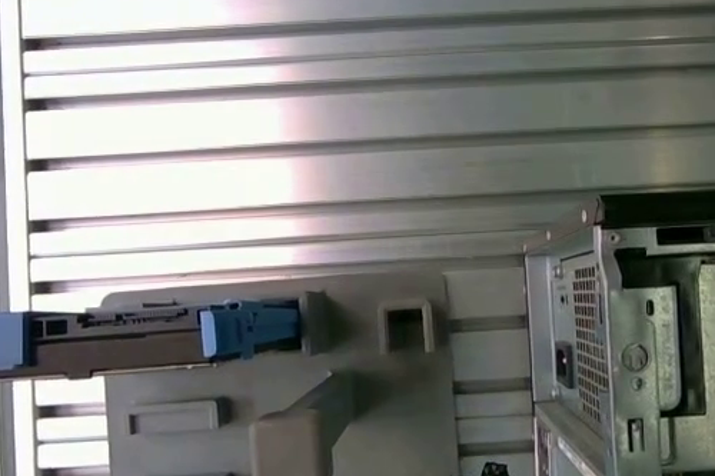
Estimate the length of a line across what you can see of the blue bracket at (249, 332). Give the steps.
Physical span: about 2.3 cm
Opposite edges: (249, 302), (249, 358)
Apparent span = 358 - 302 = 56 px
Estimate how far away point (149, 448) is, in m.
0.349
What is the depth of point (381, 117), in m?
0.366
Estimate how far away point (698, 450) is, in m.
0.205
